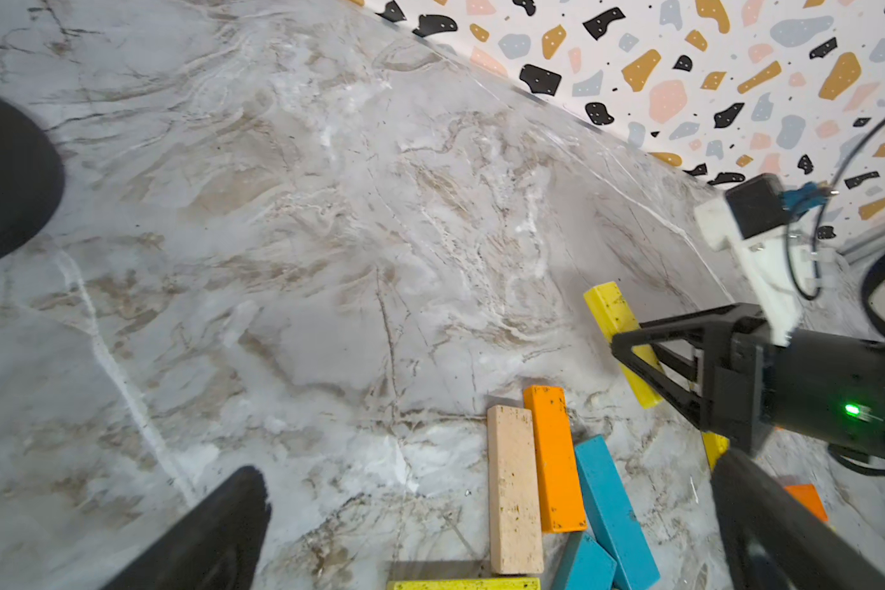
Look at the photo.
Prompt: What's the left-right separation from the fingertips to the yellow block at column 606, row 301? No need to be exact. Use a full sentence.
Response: Centering the tool tip on the yellow block at column 606, row 301 calls for a sideways translation of 10 centimeters to the right.

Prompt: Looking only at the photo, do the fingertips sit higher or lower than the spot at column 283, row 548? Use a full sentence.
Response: In the photo, the fingertips appear higher than the spot at column 283, row 548.

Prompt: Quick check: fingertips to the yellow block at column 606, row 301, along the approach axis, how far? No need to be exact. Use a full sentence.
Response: Projected onto the approach axis, the distance from the fingertips to the yellow block at column 606, row 301 comes to 22 centimeters.

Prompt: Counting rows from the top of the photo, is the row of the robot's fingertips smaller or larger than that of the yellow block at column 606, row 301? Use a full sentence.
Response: The row number is larger for the robot's fingertips.

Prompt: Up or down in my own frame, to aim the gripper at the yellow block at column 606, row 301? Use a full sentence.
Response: In the gripper's own frame, the vertical direction toward the yellow block at column 606, row 301 is down.

